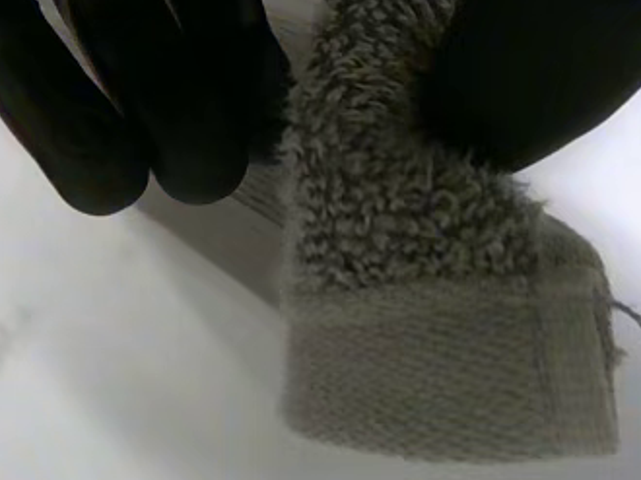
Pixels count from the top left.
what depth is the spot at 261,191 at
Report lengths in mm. It's 233 mm away.
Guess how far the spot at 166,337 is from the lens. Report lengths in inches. Its depth is about 9.2 in.
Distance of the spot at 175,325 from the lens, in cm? Estimated at 23.3 cm.
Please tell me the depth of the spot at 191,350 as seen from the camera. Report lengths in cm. About 23.0 cm.
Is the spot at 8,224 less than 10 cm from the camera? no
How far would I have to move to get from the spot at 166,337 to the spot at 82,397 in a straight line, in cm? I'd say 3.4 cm.
